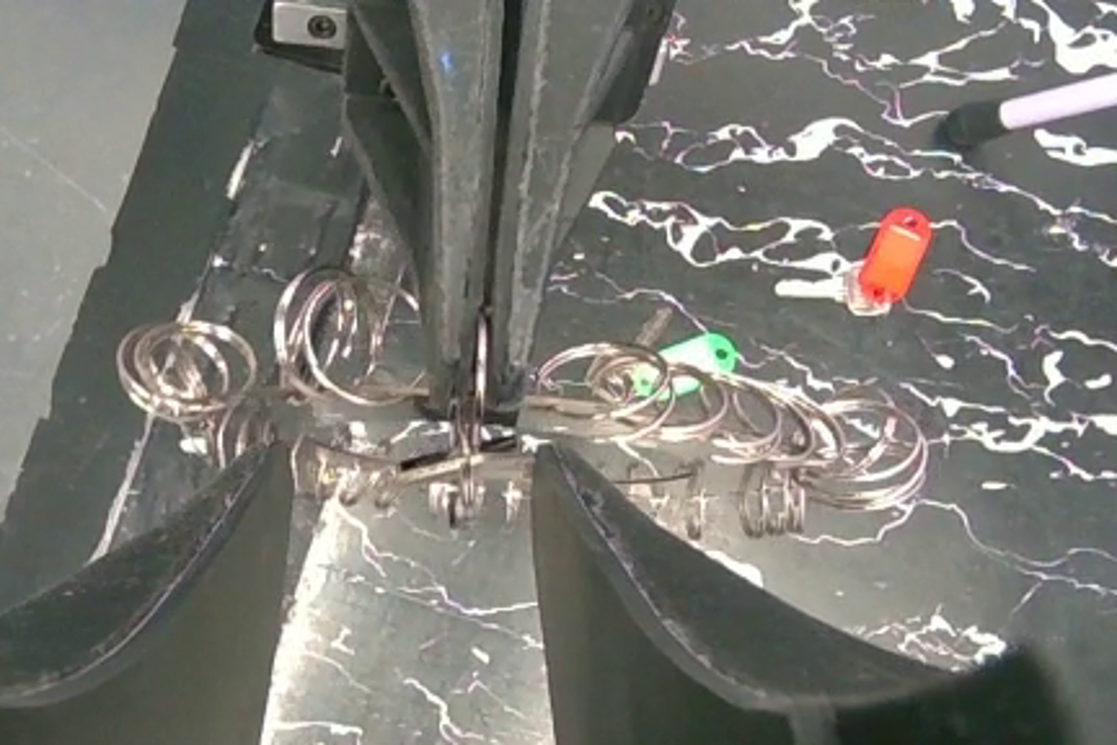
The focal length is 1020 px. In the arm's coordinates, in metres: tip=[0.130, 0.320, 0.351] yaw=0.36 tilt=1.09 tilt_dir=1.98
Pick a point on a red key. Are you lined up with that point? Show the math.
Red key: at (888, 272)
Spot straight below the gripper: (472, 539)
Offset right in the image ~ 0.197 m
Offset up in the image ~ 0.123 m
Image right, in the arm's axes = (cos(yaw), sin(yaw)) = (cos(0.36), sin(0.36)) = (0.936, 0.352)
Image up, in the arm's axes = (-sin(yaw), cos(yaw)) = (-0.352, 0.936)
Move = offset right * image right + offset up * image up = 0.197 * (0.936, 0.352) + 0.123 * (-0.352, 0.936) = (0.141, 0.184) m
Target = tip + move = (0.130, 0.320) + (0.141, 0.184) = (0.271, 0.504) m
Length of the move = sqrt(0.141**2 + 0.184**2) = 0.232 m
Lined up (within 0.02 m)? 0.232 >= 0.02, so no
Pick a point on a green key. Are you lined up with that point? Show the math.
Green key: at (720, 347)
Spot straight below the gripper: (472, 539)
Offset right in the image ~ 0.118 m
Offset up in the image ~ 0.089 m
Image right, in the arm's axes = (cos(yaw), sin(yaw)) = (cos(0.36), sin(0.36)) = (0.936, 0.352)
Image up, in the arm's axes = (-sin(yaw), cos(yaw)) = (-0.352, 0.936)
Move = offset right * image right + offset up * image up = 0.118 * (0.936, 0.352) + 0.089 * (-0.352, 0.936) = (0.079, 0.125) m
Target = tip + move = (0.130, 0.320) + (0.079, 0.125) = (0.209, 0.445) m
Length of the move = sqrt(0.079**2 + 0.125**2) = 0.148 m
Lined up (within 0.02 m)? 0.148 >= 0.02, so no
